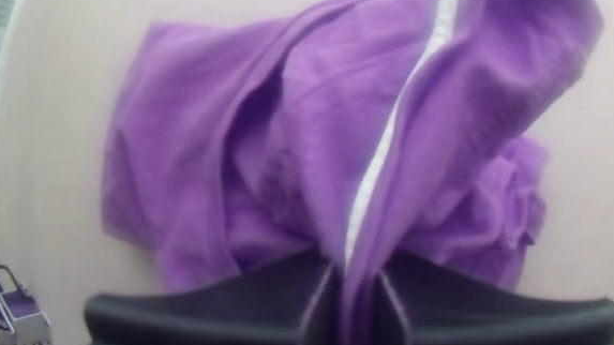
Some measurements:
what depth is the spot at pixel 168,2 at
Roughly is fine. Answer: In this image, the depth of the spot at pixel 168,2 is roughly 28 cm.
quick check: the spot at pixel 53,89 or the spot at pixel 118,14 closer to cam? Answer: Of the two, the spot at pixel 53,89 and the spot at pixel 118,14, the one nearest the camera is the spot at pixel 118,14.
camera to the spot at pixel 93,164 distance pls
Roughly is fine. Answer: The spot at pixel 93,164 is at a depth of 33 cm.
